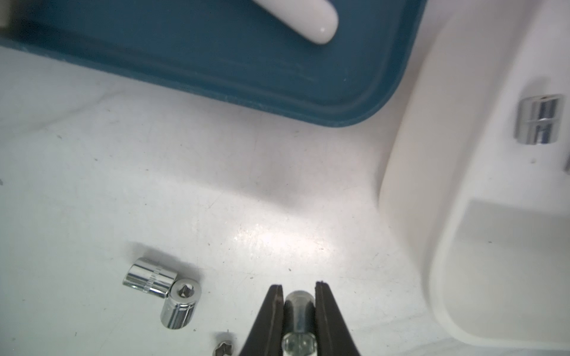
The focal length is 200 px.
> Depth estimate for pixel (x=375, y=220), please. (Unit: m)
The depth is 0.14 metres.
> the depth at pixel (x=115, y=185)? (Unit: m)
I'd say 0.11 metres.
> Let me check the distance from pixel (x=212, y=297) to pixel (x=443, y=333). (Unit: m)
About 0.22 metres apart.
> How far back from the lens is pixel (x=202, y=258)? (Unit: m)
Estimated at 0.13 metres.
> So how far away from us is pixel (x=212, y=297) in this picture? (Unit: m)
Somewhere near 0.14 metres.
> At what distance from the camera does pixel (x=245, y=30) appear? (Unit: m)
I'd estimate 0.10 metres.
